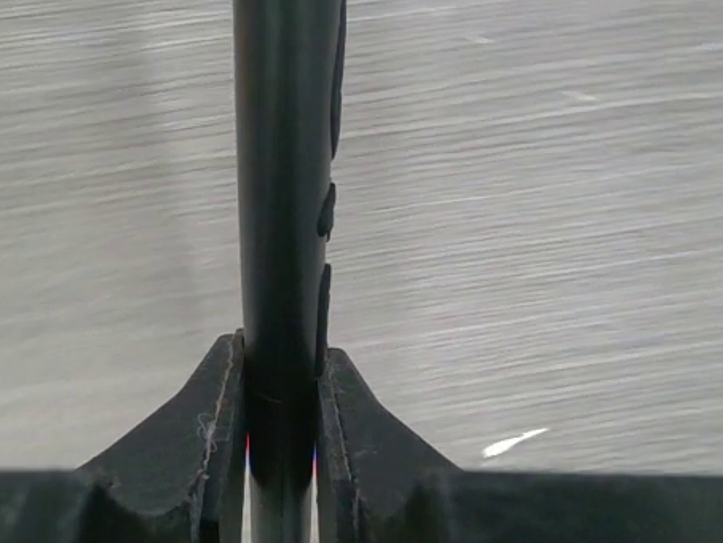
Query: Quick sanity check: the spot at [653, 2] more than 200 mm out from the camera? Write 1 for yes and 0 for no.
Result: 1
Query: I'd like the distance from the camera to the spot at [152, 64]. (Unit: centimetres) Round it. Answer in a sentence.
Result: The spot at [152, 64] has a depth from the camera of 27 cm.
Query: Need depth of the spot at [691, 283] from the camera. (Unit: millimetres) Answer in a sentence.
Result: The range from the camera to the spot at [691, 283] is 305 mm.
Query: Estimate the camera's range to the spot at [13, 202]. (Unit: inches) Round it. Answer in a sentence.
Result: Seen from the camera, the spot at [13, 202] lies at a depth of 10 in.
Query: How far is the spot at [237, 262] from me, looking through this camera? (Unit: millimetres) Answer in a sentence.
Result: The spot at [237, 262] is at a depth of 278 mm.
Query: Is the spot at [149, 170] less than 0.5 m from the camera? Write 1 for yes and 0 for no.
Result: 1
